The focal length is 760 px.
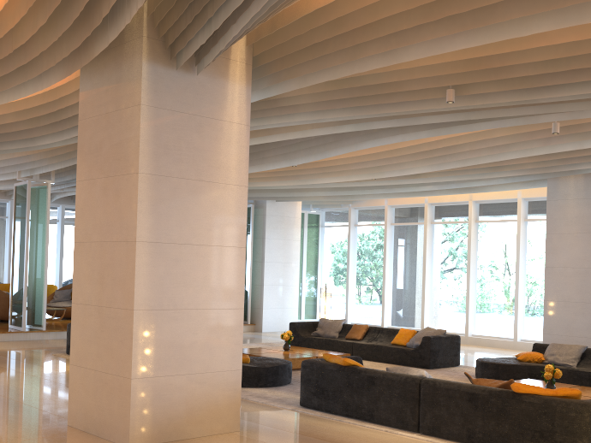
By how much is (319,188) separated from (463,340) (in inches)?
200

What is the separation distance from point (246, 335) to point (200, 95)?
12.2 meters

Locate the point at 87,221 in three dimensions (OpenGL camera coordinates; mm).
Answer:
(-2067, -10, -7724)

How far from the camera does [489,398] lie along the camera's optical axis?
7.02 meters

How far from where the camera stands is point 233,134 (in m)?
7.74

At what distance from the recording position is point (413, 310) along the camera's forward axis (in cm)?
1968

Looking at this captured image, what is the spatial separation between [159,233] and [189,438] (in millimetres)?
1993

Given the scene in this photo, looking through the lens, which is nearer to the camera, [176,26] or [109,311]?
[176,26]

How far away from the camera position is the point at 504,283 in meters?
17.6

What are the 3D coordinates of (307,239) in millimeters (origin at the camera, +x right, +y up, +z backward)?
(337, -534, -21882)

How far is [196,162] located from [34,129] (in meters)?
5.53

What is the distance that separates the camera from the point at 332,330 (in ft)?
50.7

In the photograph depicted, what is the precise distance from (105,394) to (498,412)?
12.2ft

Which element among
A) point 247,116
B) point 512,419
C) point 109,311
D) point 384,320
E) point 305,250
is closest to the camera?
point 512,419

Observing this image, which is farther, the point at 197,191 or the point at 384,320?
the point at 384,320

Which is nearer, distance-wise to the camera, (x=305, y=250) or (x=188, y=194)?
(x=188, y=194)

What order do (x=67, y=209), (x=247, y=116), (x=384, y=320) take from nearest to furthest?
(x=247, y=116) → (x=384, y=320) → (x=67, y=209)

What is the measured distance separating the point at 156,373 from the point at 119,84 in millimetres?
2755

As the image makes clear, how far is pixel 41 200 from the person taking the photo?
17.0 metres

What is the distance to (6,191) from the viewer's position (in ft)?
74.7

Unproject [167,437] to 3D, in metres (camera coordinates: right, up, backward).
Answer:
(-1.20, -2.04, -7.13)

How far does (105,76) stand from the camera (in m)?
7.61

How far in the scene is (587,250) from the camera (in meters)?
13.3
